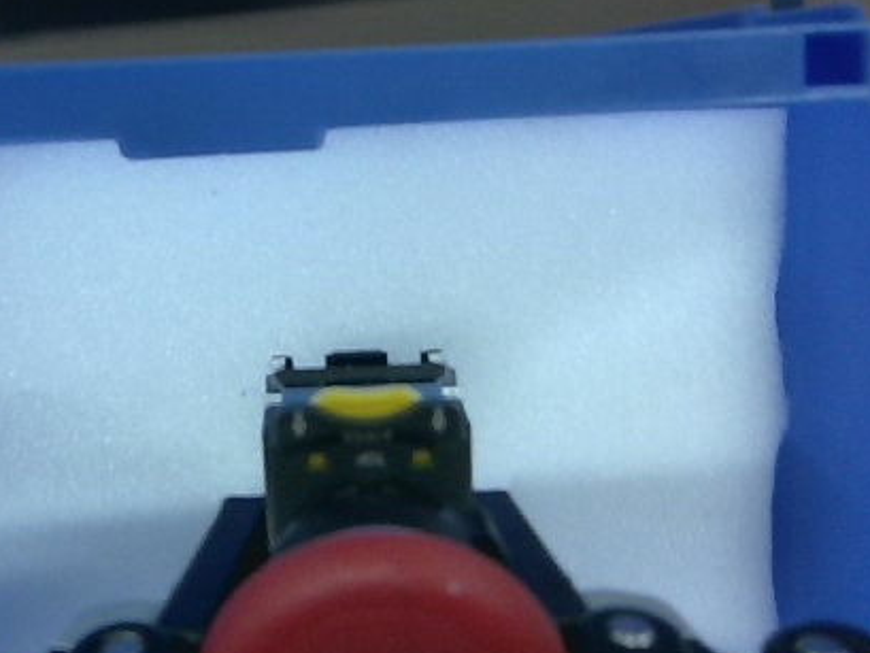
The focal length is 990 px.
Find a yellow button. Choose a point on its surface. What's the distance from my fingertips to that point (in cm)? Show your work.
Where the fingertips would meet: at (362, 547), depth ≈ 16.0 cm
Yellow button: at (343, 403), depth ≈ 15.9 cm
Ahead = object depth - fingertip depth = 15.9 - 16.0 = -0.1 cm
Right of the fingertips ≈ -0.3 cm
Down from the fingertips ≈ -2.4 cm
Straight-line distance = sqrt(ahead^2 + right^2 + down^2) = sqrt((-0.1)^2 + (-0.3)^2 + (-2.4)^2) = 2.4 cm
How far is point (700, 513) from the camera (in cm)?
27.1
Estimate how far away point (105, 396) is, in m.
0.255
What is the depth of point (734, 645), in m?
0.273
